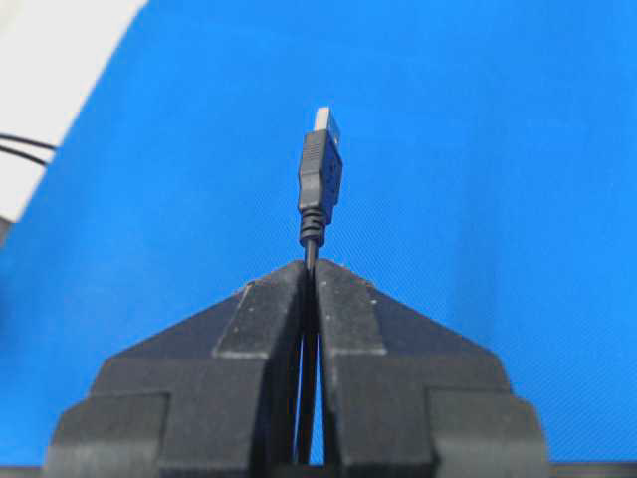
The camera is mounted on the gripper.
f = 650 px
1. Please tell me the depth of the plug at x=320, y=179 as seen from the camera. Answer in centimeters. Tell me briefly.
Approximately 16.5 centimeters.
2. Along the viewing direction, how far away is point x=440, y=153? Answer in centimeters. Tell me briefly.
Estimated at 28.0 centimeters.
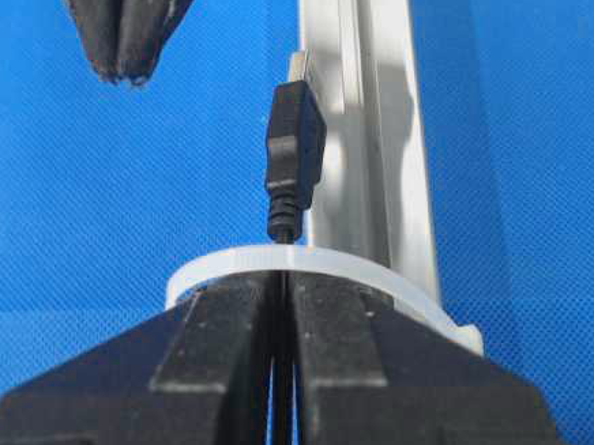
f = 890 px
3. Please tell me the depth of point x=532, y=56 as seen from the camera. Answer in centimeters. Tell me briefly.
Approximately 26.3 centimeters.
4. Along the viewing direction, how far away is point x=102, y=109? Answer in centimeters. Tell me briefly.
Estimated at 26.1 centimeters.
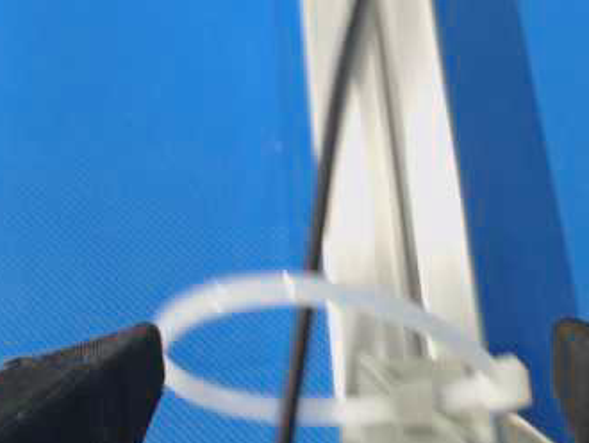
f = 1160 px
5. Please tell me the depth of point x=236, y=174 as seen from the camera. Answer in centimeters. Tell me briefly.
Approximately 28.3 centimeters.
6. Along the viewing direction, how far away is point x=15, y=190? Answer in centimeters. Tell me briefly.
Estimated at 29.1 centimeters.
